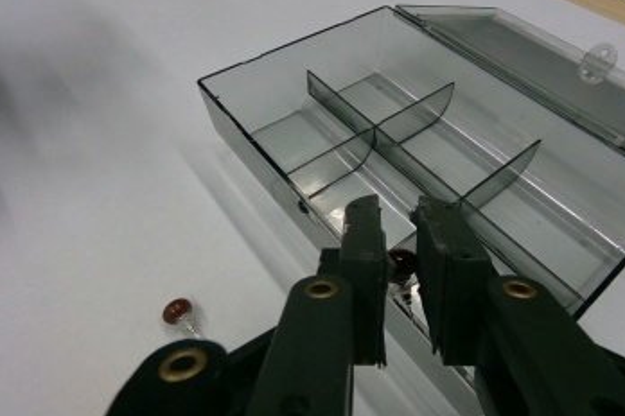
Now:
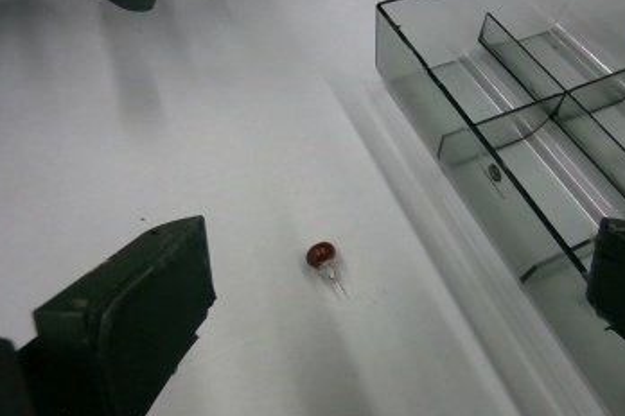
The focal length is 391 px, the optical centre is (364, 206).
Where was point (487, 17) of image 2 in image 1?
[308, 73]
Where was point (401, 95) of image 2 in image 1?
[240, 153]
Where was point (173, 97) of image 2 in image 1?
[19, 191]
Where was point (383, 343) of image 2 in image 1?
hidden
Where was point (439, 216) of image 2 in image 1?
[287, 252]
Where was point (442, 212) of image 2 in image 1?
[290, 248]
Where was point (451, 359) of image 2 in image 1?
hidden
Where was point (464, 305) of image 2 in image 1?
hidden
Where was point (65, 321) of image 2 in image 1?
on the gripper
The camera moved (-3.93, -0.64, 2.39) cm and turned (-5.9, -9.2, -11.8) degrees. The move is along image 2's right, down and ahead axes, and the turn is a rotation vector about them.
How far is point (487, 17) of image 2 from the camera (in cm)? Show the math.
In image 1: (308, 73)
Lens distortion: small
Corrected for the turn = (308, 73) rotated by (5.9, 9.2, 11.8) degrees = (403, 25)
Disparity in x = 403 − 487 = -84 px
Pixels from centre = 403 − 364 = 39 px
Depth = (focal length × move right − pixels from centre × move ahead) / disparity = (391 × (-3.93) − 39 × 2.39) / (-84) = (-1536.63 − 93.21) / (-84) = -1629.84 / (-84) = 19.4 cm
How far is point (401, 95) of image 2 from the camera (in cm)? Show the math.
In image 1: (240, 153)
Lens distortion: small
Corrected for the turn = (240, 153) rotated by (5.9, 9.2, 11.8) degrees = (321, 96)
Disparity in x = 321 − 401 = -80 px
Pixels from centre = 321 − 364 = -43 px
Depth = (focal length × move right − pixels from centre × move ahead) / disparity = (391 × (-3.93) − (-43) × 2.39) / (-80) = (-1536.63 − (-102.77)) / (-80) = -1433.86 / (-80) = 17.9 cm
